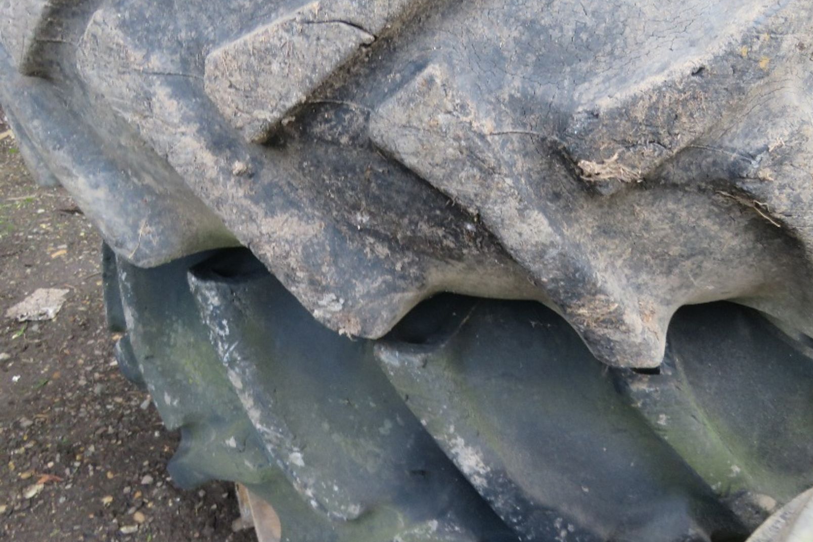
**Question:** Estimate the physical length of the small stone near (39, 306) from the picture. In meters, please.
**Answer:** 0.1 m

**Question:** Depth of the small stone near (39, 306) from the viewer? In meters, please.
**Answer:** 2.0 m

